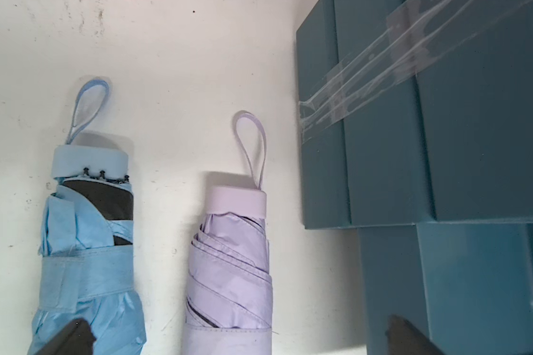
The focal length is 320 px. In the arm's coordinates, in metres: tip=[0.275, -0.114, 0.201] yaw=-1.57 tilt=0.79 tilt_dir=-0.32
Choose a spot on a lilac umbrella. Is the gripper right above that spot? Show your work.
Lilac umbrella: pixel (226, 306)
Going straight down, the gripper lands at: (175, 278)
Gap right in the picture ≈ 0.036 m
Gap up in the picture ≈ -0.018 m
Picture right, in the arm's axes = (cos(yaw), sin(yaw)) = (cos(-1.57), sin(-1.57)) = (0.001, -1.000)
Picture up, in the arm's axes = (-sin(yaw), cos(yaw)) = (1.000, 0.001)
Move = gap right × picture right + gap up × picture up = 0.036 × (0.001, -1.000) + (-0.018) × (1.000, 0.001) = (-0.018, -0.036) m
Goal = tip + move = (0.275, -0.114) + (-0.018, -0.036) = (0.257, -0.150) m
Distance to move = √((-0.018)² + (-0.036)²) = 0.040 m
Lined up (within 0.02 m)? 0.040 ≥ 0.02, so no
